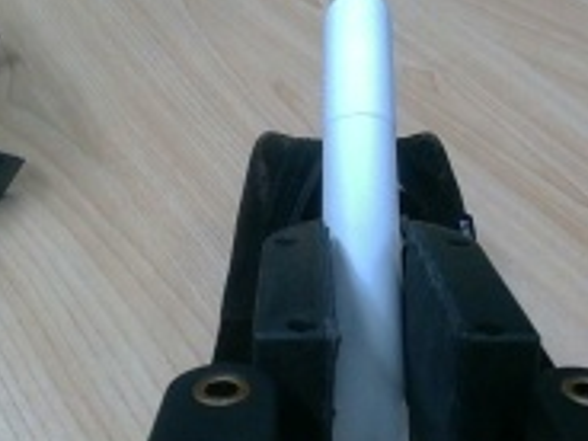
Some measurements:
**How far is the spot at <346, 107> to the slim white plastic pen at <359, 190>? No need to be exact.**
~2 centimeters

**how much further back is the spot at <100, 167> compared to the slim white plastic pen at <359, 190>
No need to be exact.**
19 centimeters.

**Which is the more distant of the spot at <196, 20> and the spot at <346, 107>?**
The spot at <196, 20>.

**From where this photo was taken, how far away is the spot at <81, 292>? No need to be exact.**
That's 27 centimeters.

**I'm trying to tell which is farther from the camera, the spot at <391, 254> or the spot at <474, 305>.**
Probably the spot at <391, 254>.

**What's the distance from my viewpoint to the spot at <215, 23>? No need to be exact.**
I'd say 37 centimeters.

